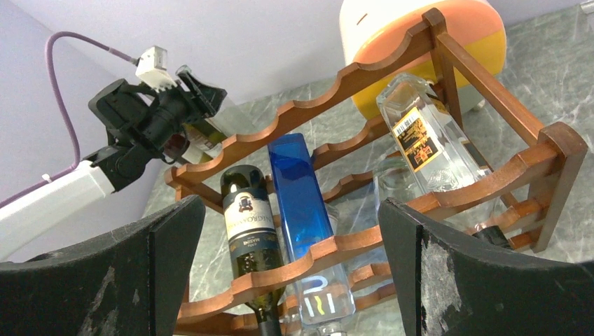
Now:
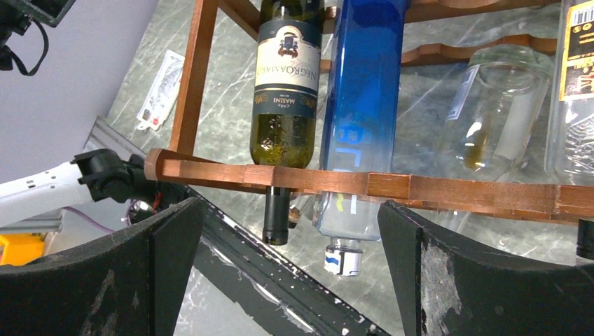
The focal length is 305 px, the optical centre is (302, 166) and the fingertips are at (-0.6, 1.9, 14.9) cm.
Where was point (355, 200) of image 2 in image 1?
[331, 298]
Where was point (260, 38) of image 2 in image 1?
[224, 208]
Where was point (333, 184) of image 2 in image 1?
[295, 271]
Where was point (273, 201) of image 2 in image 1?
[265, 326]
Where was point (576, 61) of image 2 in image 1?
[408, 151]
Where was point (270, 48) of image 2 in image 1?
[232, 210]
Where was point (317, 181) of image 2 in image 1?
[284, 274]
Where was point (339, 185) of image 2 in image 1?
[299, 269]
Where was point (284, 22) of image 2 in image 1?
[238, 191]
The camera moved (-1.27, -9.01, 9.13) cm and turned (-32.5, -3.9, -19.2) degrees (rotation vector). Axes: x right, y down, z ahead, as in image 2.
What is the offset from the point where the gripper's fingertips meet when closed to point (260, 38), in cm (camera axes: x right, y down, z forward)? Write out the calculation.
Same point in image 1: (224, 208)
Lens distortion: small
Without the rotation = (224, 208) rotated by (32.5, 3.9, 19.2) degrees = (259, 1)
Parallax in y = 1 − 38 = -37 px
Pixels from centre = 1 − 166 = -165 px
Depth = (focal length × move down − pixels from centre × move ahead) / parallax = (305 × (-9.01) − (-165) × 9.13) / (-37) = (-2748.05 − (-1506.45)) / (-37) = -1241.6 / (-37) = 33.6 cm
Right of the camera ≈ -4.7 cm
Down from the camera ≈ -14.2 cm
Offset = (right, down, depth) − fingertips = (-4.7, -14.2, 33.6) − (-0.6, 1.9, 14.9) = (-4.1, -16.1, 18.7) cm
Between the fingers? no
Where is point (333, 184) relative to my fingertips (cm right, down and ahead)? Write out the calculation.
Same point in image 1: (295, 271)
Lens distortion: small
Without the rotation = (295, 271) rotated by (32.5, 3.9, 19.2) degrees = (312, 91)
Parallax in y = 91 − 184 = -93 px
Pixels from centre = 91 − 166 = -75 px
Depth = (focal length × move down − pixels from centre × move ahead) / parallax = (305 × (-9.01) − (-75) × 9.13) / (-93) = (-2748.05 − (-684.75)) / (-93) = -2063.3 / (-93) = 22.2 cm
Right of the camera = (x − centre x) × depth / focal length = (333 − 302) × 22.2 / 305 = 2.3 cm
Down from the camera = (y − centre y) × depth / focal length = (184 − 166) × 22.2 / 305 = 1.3 cm
Offset = (right, down, depth) − fingertips = (2.3, 1.3, 22.2) − (-0.6, 1.9, 14.9) = (2.9, -0.6, 7.3) cm
Between the fingers? no
